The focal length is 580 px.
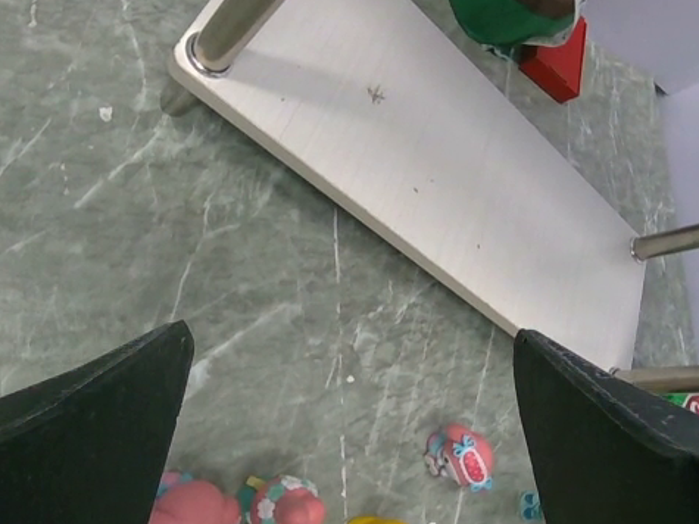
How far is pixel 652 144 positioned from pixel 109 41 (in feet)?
2.45

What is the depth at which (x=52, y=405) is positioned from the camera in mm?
93

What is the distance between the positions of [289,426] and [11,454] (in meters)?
0.35

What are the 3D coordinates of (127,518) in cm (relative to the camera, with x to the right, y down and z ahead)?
(-4.4, 5.1, 11.5)

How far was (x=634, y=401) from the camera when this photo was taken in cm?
9.2

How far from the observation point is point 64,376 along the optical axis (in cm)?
10.8

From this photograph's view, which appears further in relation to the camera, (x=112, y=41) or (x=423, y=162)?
(x=423, y=162)

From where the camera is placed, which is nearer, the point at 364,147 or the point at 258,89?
the point at 258,89

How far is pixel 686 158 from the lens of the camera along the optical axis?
0.87 m

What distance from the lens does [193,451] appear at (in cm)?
37.5

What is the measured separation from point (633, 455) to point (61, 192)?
1.199 feet

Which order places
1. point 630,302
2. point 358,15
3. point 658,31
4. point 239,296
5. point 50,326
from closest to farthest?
point 50,326
point 239,296
point 358,15
point 630,302
point 658,31

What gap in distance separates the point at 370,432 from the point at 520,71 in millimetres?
459

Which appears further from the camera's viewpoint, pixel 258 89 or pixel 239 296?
pixel 239 296

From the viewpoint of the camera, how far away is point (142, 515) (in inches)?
4.82

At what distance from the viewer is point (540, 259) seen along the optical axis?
1.688 feet

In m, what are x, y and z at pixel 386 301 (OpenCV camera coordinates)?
(0.032, 0.033, 0.489)

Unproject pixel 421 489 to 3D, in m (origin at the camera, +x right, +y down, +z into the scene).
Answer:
(0.060, 0.188, 0.470)

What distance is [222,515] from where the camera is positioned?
0.33 metres

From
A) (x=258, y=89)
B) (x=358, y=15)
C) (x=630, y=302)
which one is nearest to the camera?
(x=258, y=89)

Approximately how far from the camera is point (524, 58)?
666 millimetres

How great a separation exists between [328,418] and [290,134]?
0.689ft

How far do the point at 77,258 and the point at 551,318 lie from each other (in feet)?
1.25
